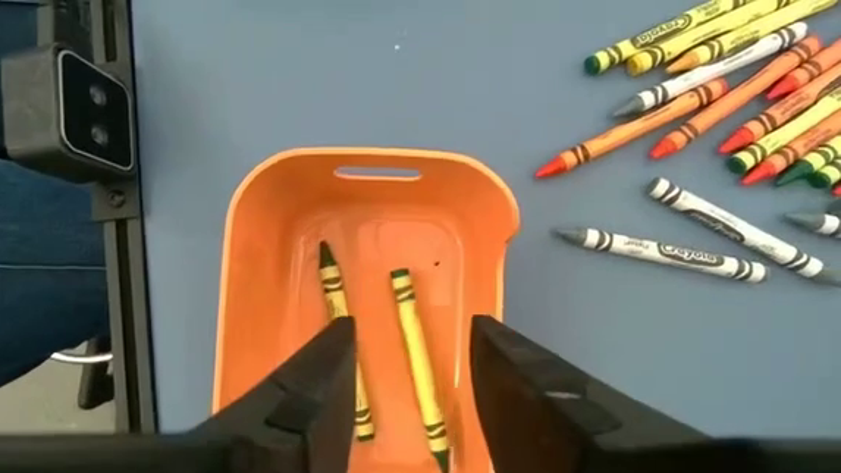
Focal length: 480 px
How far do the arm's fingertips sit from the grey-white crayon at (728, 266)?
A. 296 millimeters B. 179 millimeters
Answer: B.
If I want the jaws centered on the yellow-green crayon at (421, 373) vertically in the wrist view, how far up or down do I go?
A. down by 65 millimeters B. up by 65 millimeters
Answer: A.
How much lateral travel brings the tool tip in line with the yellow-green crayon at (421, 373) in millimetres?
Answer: right by 11 millimeters
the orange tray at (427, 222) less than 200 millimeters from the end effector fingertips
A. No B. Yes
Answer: B.
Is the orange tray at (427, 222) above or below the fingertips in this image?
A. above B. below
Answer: A.
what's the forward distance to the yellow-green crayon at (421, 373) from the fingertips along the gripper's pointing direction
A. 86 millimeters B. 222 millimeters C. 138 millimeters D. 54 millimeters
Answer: A.
